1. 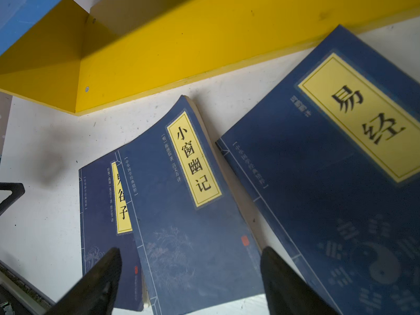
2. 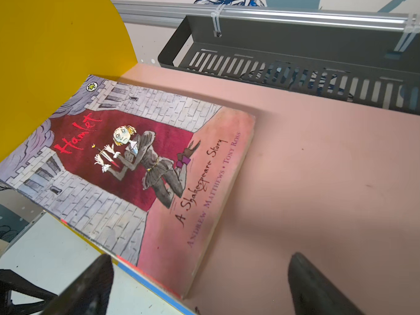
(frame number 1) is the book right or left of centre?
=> right
